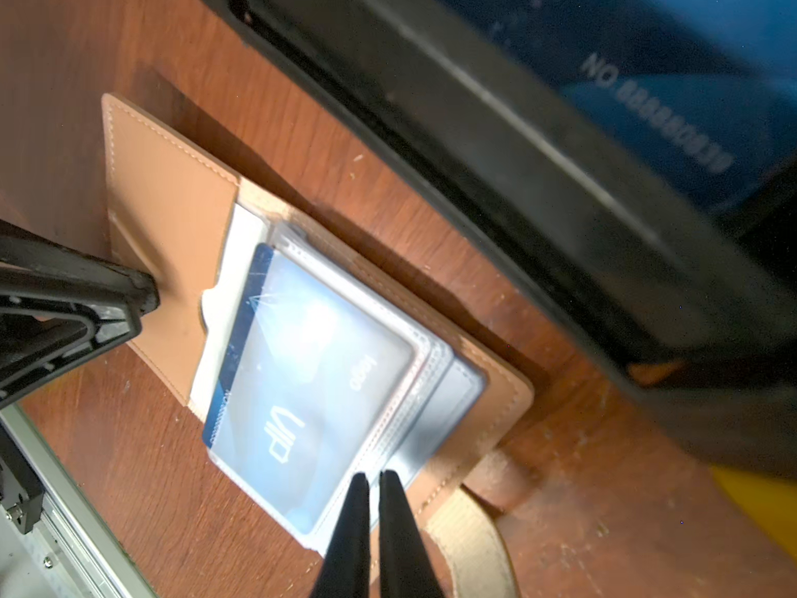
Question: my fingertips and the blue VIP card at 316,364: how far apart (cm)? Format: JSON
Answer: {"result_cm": 3.8}

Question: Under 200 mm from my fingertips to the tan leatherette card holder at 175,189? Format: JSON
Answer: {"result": true}

